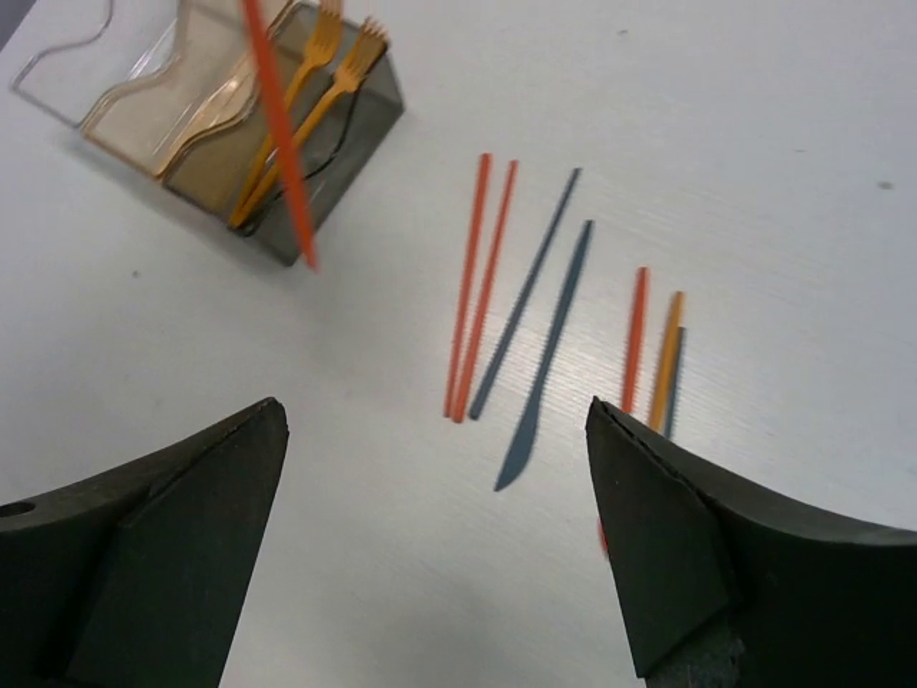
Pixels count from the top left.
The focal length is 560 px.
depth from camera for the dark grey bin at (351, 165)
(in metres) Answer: approximately 0.406m
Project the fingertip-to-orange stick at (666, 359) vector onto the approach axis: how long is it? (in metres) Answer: approximately 0.138m
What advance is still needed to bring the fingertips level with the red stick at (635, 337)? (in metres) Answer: approximately 0.153m
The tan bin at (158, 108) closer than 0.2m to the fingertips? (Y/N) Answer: N
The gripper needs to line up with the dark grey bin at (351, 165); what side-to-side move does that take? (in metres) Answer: 0.073m left
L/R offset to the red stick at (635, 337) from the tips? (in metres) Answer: 0.118m right
